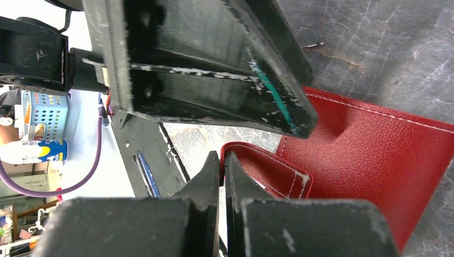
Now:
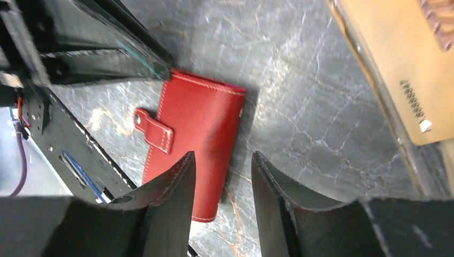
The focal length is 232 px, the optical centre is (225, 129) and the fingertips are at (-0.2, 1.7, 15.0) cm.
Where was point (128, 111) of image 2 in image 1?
[232, 137]
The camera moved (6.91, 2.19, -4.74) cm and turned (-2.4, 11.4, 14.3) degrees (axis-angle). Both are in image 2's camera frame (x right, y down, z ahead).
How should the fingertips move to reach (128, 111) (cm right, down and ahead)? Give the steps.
Match in image 1: (232, 137)
Lens distortion: small
With the camera's turn undone = (232, 137) rotated by (2.4, -11.4, -14.3) degrees = (187, 131)
Shift in x = 187 - 128 = 59 px
Pixels from centre = 187 - 225 = -38 px
Depth = (focal length × move right - pixels from centre × move ahead) / shift = (232 × 6.91 - (-38) × (-4.74)) / 59 = (1603.12 - 180.12) / 59 = 1423 / 59 = 24.1 cm
Right of the camera = (x - centre x) × depth / focal length = (128 - 225) × 24.1 / 232 = -10.1 cm
Down from the camera = (y - centre y) × depth / focal length = (111 - 129) × 24.1 / 232 = -1.9 cm
Offset = (right, down, depth) - fingertips = (-10.1, -1.9, 24.1) - (-0.2, 1.7, 15.0) = (-9.9, -3.6, 9.1) cm
Would the fingertips close on that exact spot? no
